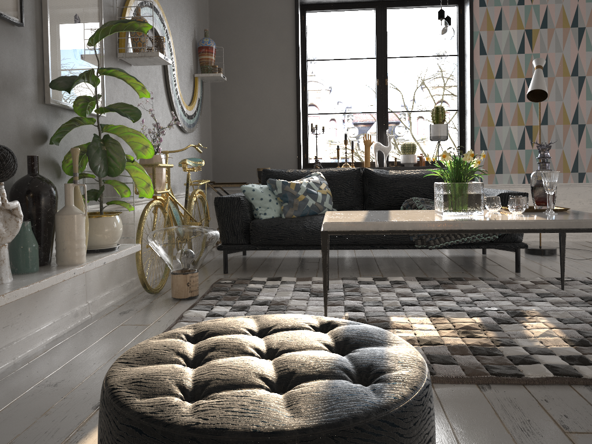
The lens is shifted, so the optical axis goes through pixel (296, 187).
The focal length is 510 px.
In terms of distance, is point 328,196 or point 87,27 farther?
point 328,196

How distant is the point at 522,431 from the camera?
57.6 inches

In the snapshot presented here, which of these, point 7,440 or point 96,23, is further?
point 96,23

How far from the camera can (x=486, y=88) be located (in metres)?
5.28

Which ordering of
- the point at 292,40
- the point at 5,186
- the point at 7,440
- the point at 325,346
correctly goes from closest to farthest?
the point at 325,346 → the point at 7,440 → the point at 5,186 → the point at 292,40

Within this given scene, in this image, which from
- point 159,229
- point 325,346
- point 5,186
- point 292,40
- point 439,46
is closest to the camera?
point 325,346

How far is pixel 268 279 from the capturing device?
3518 millimetres

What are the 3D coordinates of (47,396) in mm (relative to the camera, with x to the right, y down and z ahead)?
(-855, 721, 1756)

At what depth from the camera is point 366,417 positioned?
34.4 inches

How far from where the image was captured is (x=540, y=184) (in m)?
2.91

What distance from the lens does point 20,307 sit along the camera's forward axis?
85.1 inches

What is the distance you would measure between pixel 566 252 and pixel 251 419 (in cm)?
445

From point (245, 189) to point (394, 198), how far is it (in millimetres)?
1239

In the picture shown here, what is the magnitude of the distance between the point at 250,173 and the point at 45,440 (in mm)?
4136

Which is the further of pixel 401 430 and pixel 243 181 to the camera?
pixel 243 181

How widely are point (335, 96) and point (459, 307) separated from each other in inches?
1344

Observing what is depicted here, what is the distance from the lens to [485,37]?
5.27m

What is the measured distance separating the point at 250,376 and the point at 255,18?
493 cm

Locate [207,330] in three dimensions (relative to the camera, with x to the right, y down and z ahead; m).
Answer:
(-0.23, 0.38, 1.35)

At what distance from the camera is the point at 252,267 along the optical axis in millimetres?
4068

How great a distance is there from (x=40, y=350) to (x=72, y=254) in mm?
510

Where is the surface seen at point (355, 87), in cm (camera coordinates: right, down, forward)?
(421, -703, 3595)

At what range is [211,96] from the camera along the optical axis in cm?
550
